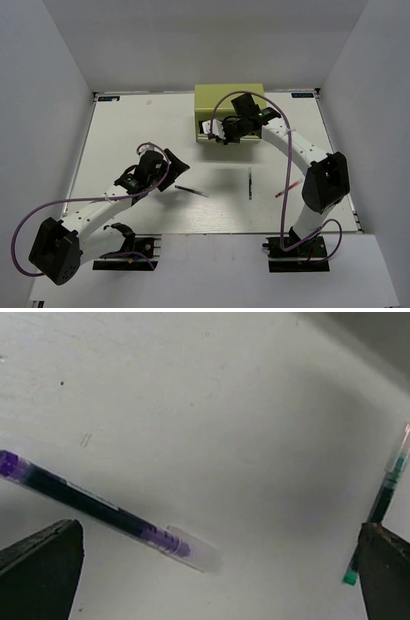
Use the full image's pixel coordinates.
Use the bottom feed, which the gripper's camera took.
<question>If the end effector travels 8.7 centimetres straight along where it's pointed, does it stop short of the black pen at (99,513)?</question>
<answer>no</answer>
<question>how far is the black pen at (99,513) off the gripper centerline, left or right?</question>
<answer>left: 5.7 centimetres</answer>
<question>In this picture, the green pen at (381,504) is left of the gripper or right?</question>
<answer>right</answer>
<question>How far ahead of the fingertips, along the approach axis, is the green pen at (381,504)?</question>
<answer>approx. 15.9 centimetres</answer>
